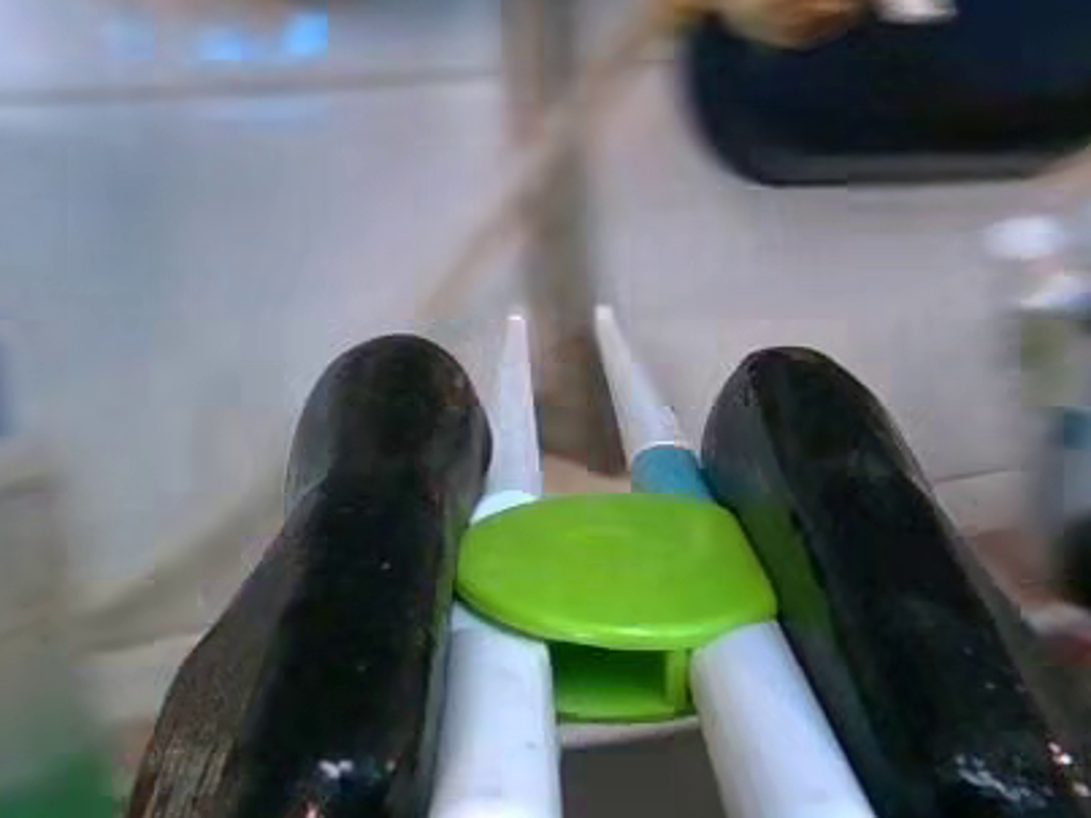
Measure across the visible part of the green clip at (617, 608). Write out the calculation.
Real size ~ 2.2 cm
Edge pixels: (469, 608), (775, 608)
Size in the image = 775 - 469 = 306 px
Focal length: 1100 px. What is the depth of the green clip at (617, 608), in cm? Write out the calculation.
Depth = focal length * real size / size in the image = 1100 * 2.2 / 306 = 7.9 cm
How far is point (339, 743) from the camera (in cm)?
5.9
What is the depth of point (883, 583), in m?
0.069
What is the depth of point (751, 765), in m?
0.065
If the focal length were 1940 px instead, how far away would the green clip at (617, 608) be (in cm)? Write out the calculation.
Depth = focal length * real size / size in the image = 1940 * 2.2 / 306 = 13.9 cm
